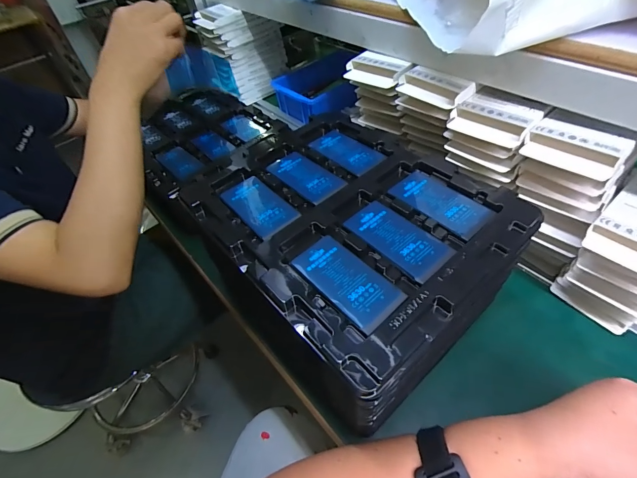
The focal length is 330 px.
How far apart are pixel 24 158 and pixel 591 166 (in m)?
0.847

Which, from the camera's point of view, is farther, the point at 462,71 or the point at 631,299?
the point at 462,71

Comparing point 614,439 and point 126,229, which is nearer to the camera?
point 614,439

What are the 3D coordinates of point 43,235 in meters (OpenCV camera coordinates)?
(-0.339, -0.005, 0.410)

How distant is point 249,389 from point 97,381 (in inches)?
23.18

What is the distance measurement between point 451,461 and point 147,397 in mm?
1064

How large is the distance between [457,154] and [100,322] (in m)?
0.696

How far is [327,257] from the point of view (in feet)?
0.898

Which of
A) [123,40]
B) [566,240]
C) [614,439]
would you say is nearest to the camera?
[614,439]

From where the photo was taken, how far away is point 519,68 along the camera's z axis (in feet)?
1.097

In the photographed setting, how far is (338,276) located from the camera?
0.260 meters

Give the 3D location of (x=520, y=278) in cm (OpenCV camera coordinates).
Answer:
(24.4, 4.8, 40.3)

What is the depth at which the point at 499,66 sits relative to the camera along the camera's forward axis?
340 mm

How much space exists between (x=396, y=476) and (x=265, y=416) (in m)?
0.371

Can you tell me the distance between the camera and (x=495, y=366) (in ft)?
1.148

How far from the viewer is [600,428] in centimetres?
22.3

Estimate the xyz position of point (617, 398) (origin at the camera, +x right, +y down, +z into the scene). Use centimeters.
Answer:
(20.7, 11.0, 23.0)

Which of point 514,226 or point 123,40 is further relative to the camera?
point 123,40

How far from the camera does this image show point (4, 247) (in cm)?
36.3

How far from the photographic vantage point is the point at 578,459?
22.0 centimetres

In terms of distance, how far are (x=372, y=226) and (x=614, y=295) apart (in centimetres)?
26.1

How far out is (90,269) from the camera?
401 mm

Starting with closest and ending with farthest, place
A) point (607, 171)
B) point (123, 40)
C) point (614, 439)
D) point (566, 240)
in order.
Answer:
point (614, 439) → point (607, 171) → point (566, 240) → point (123, 40)
